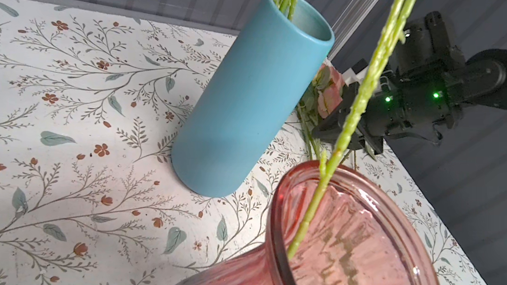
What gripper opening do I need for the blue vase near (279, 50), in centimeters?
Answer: Just about 8 centimeters.
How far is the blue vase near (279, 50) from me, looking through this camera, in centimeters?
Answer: It's about 25 centimeters away.
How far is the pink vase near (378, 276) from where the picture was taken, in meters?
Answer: About 0.17 meters.
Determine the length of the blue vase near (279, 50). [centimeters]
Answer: I'd put the blue vase near (279, 50) at 22 centimeters.
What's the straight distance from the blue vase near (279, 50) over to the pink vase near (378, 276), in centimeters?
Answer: About 17 centimeters apart.
